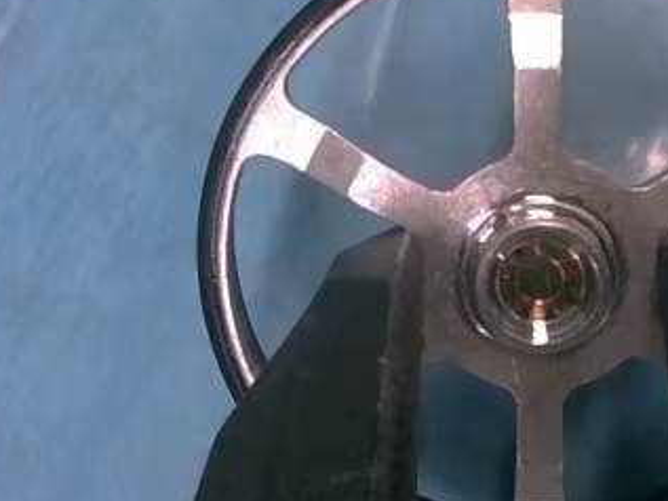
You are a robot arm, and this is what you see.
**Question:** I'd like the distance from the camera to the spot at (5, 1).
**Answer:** 6.6 in

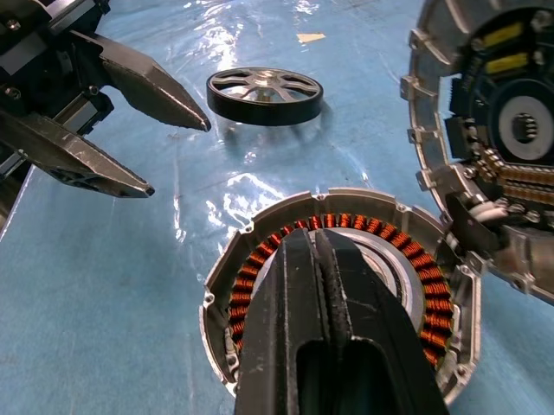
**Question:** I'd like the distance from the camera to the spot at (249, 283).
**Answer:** 5.3 in

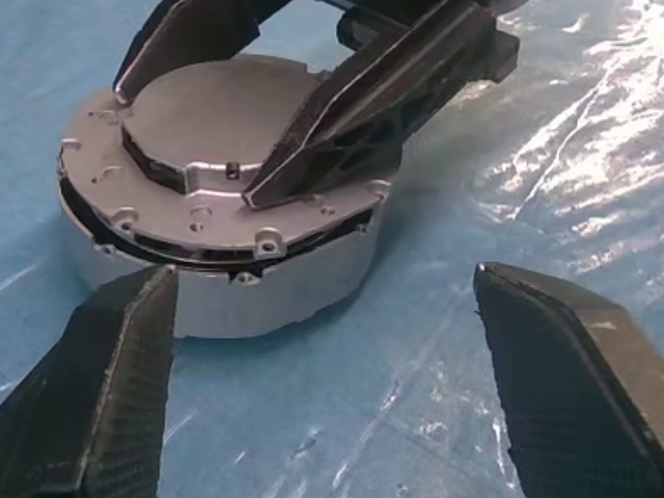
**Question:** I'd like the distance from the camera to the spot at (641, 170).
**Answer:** 9.9 in

